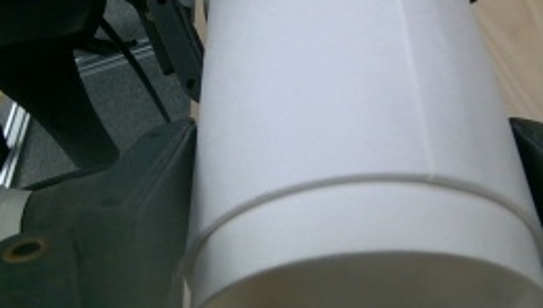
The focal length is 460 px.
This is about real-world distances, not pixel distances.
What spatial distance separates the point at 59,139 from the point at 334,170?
0.539 m

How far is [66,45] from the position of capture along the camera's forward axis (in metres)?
0.403

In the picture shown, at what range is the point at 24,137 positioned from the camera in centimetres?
137.7

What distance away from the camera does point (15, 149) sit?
1.342 metres

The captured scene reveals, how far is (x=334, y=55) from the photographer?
7.8cm

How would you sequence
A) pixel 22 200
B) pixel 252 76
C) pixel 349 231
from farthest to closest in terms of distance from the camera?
pixel 22 200 > pixel 252 76 > pixel 349 231

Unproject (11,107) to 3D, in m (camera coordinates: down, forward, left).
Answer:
(-0.143, 1.438, 0.784)

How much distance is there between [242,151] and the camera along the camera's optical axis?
7.7cm

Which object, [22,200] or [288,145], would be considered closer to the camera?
[288,145]

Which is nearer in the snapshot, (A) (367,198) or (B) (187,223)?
(A) (367,198)

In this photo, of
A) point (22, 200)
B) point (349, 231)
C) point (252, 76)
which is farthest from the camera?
point (22, 200)

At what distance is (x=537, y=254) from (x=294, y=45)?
0.177 ft

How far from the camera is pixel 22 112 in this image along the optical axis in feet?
4.672

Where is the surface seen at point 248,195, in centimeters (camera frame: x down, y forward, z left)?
(0.6, 7.1, 0.3)

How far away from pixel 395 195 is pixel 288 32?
0.037 metres

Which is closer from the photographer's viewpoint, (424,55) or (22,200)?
(424,55)

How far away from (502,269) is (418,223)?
15 millimetres

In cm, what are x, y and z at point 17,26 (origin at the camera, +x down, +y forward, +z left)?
(-11.4, 41.3, 22.3)

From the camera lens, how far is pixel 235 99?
0.275ft

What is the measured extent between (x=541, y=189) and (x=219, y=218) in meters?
0.058

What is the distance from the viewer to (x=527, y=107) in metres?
0.268

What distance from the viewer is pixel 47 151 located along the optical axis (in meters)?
1.324
